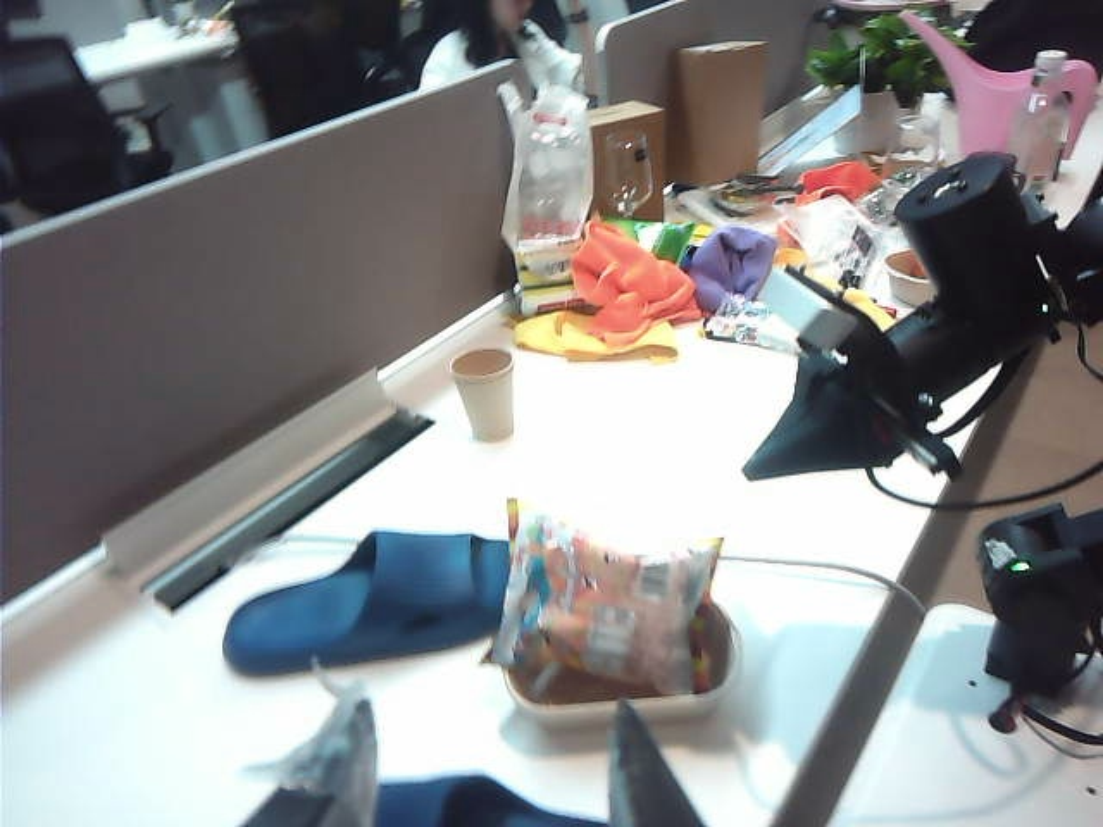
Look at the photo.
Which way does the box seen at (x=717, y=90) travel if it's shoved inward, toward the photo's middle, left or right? Left
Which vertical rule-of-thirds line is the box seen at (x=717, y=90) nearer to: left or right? Right
